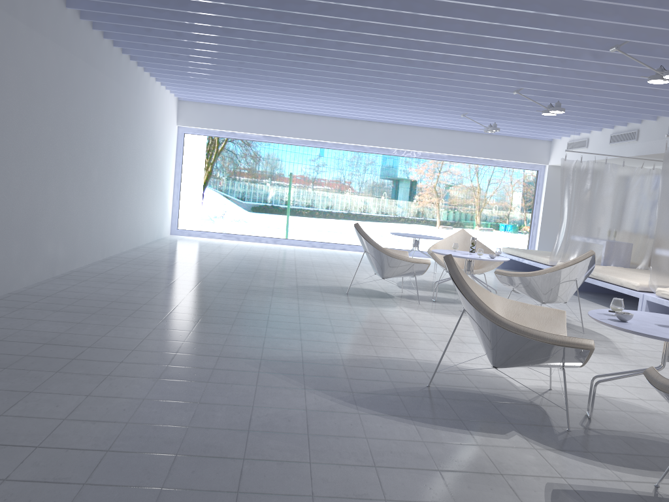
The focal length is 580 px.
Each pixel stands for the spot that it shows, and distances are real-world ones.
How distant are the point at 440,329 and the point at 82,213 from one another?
3886 mm

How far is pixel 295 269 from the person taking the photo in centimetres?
766

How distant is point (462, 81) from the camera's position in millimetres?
6927

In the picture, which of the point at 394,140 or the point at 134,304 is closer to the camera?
the point at 134,304

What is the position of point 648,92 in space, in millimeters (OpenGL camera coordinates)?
(3467, 1750, -6398)

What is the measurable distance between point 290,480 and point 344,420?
634 millimetres

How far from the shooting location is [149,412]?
252cm

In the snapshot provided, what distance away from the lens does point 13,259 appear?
4.63 m

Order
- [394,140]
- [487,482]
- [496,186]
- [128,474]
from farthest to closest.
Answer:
1. [496,186]
2. [394,140]
3. [487,482]
4. [128,474]

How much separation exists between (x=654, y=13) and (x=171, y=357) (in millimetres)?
4100

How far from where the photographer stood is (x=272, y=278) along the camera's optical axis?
667 cm

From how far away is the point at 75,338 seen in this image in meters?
3.53

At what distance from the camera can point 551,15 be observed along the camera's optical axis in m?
4.49

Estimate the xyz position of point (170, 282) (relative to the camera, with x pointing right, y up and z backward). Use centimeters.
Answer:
(-165, -31, -580)

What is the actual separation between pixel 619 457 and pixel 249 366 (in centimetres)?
192

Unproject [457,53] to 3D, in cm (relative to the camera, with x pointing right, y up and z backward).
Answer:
(117, 187, -550)

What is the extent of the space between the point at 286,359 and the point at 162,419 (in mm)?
1146

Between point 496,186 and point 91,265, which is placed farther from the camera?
point 496,186

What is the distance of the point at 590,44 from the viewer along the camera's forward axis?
489 centimetres

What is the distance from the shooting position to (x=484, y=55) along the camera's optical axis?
18.1 feet

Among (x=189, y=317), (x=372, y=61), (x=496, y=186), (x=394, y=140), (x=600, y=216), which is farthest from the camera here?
(x=496, y=186)

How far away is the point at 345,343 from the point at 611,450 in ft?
6.14

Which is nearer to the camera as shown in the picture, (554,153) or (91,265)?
(91,265)
